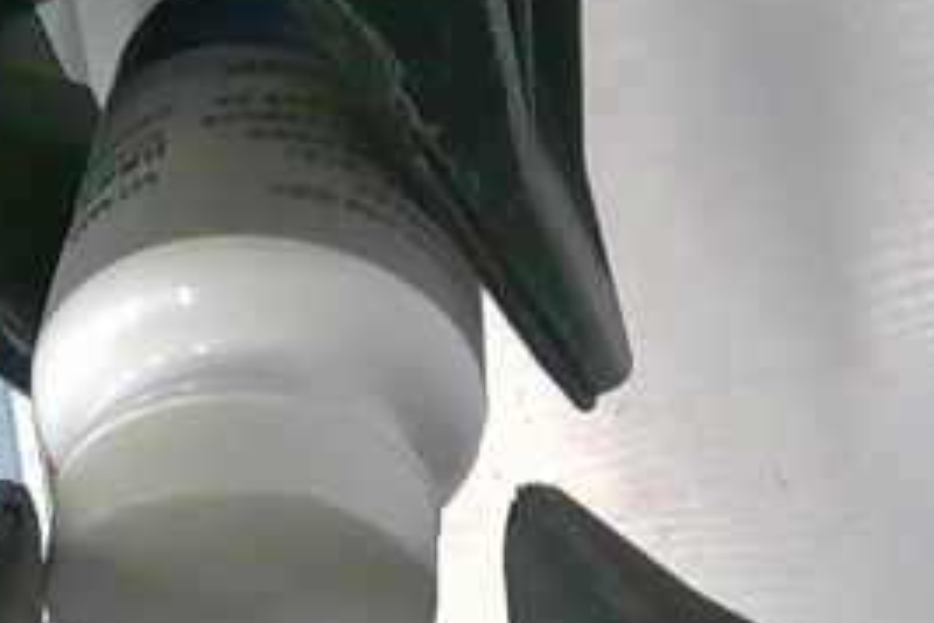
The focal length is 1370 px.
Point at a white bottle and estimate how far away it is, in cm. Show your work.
Pixel: (264, 330)
Edge pixels: (55, 289), (485, 400)
Size in the image = √((485 − 55)² + (400 − 289)²) = 444 px
Real size ≈ 4.7 cm
Distance = focal length × real size / size in the image = 1370 × 4.7 / 444 = 14.5 cm
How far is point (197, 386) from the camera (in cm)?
13.1
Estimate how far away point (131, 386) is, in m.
0.137
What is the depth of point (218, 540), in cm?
12.9
